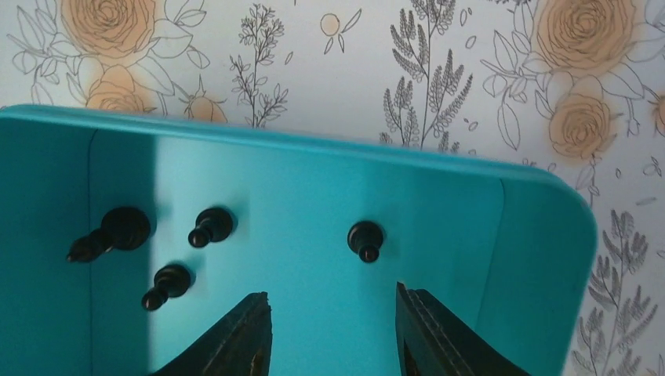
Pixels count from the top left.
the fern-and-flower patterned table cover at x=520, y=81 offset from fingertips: right: 74 mm, up: 53 mm, forward: 77 mm
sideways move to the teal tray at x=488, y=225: right: 65 mm
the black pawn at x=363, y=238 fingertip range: 50 mm
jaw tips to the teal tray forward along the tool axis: 59 mm
